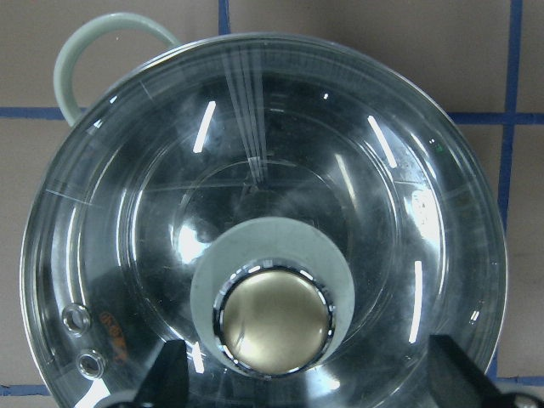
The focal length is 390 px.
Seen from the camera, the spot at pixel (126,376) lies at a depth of 21 centimeters.
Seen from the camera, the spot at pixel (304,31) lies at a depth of 32 centimeters.
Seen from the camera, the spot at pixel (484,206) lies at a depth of 20 centimeters.
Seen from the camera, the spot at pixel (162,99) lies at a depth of 20 centimeters.
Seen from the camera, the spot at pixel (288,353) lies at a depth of 14 centimeters.
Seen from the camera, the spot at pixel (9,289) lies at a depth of 33 centimeters.
